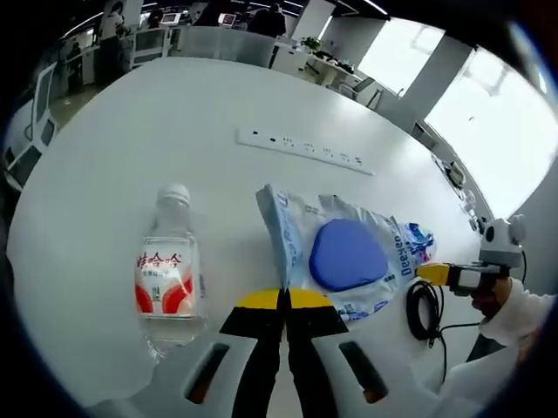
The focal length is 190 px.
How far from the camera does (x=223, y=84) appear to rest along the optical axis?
1.293ft

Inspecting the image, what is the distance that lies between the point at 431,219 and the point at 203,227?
53.1cm

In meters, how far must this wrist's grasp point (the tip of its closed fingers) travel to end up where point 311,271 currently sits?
0.036

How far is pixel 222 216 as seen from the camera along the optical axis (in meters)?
0.191

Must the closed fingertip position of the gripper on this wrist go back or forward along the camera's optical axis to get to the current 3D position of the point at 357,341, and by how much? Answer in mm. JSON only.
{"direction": "back", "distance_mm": 73}

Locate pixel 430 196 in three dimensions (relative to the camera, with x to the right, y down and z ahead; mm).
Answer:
(494, -36, 481)

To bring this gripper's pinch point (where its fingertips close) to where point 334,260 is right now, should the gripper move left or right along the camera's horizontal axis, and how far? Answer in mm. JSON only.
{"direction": "right", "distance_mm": 48}

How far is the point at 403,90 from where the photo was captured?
6.854 feet

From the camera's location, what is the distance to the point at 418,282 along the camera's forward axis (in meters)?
0.229

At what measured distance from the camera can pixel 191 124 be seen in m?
0.259

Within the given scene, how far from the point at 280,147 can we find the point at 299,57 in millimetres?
2845

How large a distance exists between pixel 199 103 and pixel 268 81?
309 mm

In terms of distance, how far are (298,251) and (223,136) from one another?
0.219 metres

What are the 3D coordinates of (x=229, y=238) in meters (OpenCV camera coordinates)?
(-0.056, 0.032, 0.180)

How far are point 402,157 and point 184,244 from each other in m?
0.701

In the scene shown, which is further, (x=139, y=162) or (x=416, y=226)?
(x=416, y=226)

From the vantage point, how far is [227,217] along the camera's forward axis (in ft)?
0.631

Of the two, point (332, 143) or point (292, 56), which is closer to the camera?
point (332, 143)

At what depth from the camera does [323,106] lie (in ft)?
1.705

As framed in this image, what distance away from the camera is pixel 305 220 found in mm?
169

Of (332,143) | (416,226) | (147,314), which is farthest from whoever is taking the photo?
(332,143)

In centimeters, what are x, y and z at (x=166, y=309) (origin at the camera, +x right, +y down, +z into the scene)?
(-6.9, 6.1, 8.0)

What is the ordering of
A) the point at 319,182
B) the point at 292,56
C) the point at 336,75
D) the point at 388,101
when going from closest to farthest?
the point at 319,182 → the point at 388,101 → the point at 292,56 → the point at 336,75

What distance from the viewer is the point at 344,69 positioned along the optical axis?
8.035 ft

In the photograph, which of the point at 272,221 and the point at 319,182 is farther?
the point at 319,182

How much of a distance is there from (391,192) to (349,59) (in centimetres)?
483.1

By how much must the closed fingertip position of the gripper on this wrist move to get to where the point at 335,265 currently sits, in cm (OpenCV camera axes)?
(4.8, 0.2, 3.3)
